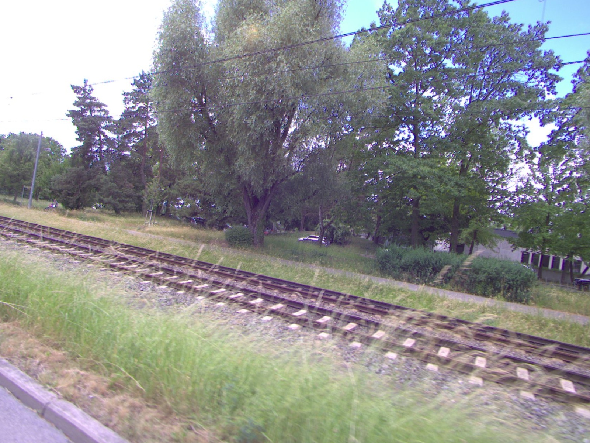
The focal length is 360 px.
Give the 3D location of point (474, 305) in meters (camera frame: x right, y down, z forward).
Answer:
(6.78, 3.07, 13.75)

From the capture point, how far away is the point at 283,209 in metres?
24.9

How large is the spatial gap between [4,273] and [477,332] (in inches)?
412

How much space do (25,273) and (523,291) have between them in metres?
18.8

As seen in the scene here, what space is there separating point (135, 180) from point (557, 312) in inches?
1854

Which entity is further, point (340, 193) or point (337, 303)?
point (340, 193)

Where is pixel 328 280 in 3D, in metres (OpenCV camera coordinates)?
(1.44, 2.51, 15.95)

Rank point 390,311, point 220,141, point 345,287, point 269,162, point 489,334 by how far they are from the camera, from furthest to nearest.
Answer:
point 220,141 > point 269,162 > point 345,287 > point 390,311 > point 489,334

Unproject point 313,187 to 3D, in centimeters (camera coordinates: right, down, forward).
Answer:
(127, -220, 2466)

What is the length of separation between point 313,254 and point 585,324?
17.2 m

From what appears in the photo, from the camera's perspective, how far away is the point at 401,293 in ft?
48.4

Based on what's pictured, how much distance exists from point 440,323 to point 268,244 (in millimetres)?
19572

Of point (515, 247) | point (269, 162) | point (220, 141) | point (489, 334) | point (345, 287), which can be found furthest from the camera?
point (515, 247)

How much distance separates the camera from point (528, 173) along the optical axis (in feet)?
119

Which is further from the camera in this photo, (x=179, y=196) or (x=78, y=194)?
(x=78, y=194)

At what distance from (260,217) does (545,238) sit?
2840cm

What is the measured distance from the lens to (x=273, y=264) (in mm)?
18265

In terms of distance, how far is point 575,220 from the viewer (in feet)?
84.4

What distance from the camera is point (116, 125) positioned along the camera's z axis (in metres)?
44.0

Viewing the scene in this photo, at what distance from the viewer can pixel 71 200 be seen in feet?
138

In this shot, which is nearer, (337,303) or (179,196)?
(337,303)

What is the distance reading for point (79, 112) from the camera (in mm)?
39416

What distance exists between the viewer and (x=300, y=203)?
25.1 meters
